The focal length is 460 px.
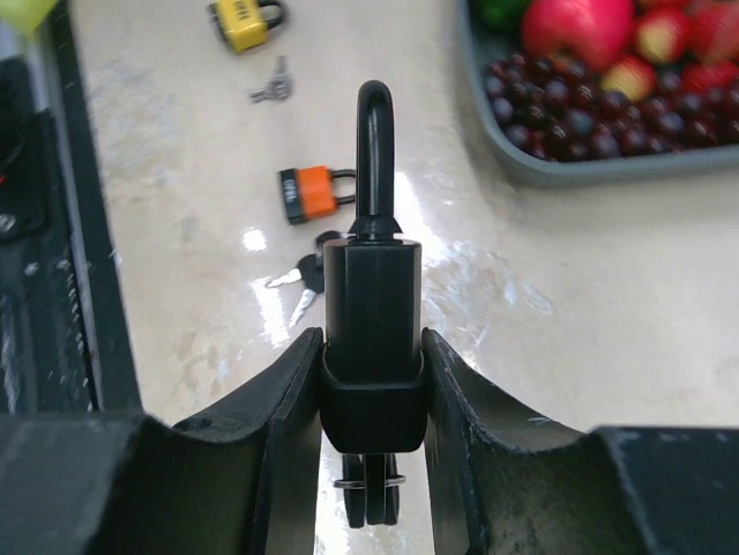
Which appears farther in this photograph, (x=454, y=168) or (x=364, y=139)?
(x=454, y=168)

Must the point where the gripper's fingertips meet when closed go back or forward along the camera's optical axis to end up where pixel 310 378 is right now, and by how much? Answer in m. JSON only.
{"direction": "back", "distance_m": 0.043}

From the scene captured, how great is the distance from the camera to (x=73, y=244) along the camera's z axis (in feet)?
1.344

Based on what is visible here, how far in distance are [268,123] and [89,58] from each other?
0.216 metres

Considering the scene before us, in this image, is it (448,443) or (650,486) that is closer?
(650,486)

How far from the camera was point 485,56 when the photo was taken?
405 millimetres

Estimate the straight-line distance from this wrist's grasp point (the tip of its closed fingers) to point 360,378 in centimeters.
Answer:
4.6

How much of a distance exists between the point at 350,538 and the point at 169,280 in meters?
0.255

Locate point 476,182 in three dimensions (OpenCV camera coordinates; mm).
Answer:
(83, -87, 384)

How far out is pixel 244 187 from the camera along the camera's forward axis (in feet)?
1.330

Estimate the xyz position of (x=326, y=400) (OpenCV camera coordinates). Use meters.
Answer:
(-0.012, 0.027, 0.108)

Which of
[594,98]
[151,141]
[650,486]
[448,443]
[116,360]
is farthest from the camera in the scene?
[151,141]

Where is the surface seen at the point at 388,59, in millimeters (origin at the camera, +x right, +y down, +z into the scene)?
(9, -211, 424)

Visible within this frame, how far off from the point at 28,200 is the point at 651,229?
54.4 centimetres

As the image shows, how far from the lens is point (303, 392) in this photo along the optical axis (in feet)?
0.320

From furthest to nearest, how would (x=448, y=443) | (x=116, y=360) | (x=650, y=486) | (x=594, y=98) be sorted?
(x=116, y=360), (x=594, y=98), (x=448, y=443), (x=650, y=486)

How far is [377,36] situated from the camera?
1.416 feet

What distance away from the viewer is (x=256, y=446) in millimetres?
63

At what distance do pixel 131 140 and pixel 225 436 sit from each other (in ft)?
1.496

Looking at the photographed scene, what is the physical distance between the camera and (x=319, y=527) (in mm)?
330

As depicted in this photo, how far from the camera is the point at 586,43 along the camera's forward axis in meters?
0.339

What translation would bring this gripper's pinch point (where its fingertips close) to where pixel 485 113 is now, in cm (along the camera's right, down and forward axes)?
(7.9, -14.2, 18.0)

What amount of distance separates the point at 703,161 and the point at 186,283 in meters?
0.403

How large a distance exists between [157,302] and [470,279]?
0.869 feet

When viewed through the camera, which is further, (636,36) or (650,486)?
(636,36)

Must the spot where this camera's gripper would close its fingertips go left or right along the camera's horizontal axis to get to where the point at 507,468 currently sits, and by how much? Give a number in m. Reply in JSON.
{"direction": "right", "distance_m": 0.016}

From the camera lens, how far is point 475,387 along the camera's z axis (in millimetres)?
96
